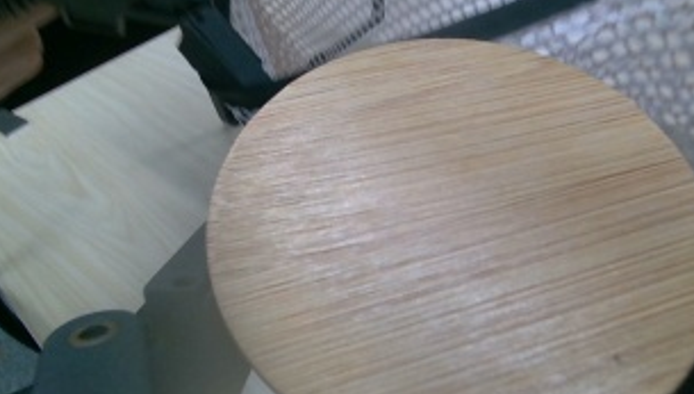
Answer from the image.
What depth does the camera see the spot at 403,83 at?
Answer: 7.2 cm
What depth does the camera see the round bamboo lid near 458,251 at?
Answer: 5.5 cm
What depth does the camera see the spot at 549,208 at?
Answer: 5.8 cm
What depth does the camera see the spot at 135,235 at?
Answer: 33.5 cm
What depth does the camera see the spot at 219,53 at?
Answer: 15.5 cm
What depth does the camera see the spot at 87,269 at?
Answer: 32.0 cm
